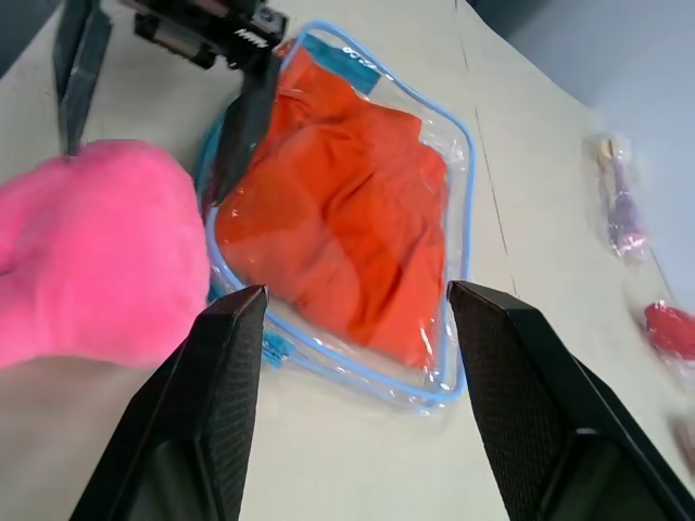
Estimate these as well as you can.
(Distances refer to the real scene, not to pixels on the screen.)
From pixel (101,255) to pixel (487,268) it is 12 inches.
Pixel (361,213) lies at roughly 11 inches from the camera.
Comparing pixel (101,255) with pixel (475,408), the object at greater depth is pixel (101,255).
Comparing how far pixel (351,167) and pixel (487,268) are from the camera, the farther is pixel (487,268).
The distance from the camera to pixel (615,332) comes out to 19 inches.
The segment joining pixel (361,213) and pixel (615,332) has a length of 15 inches.
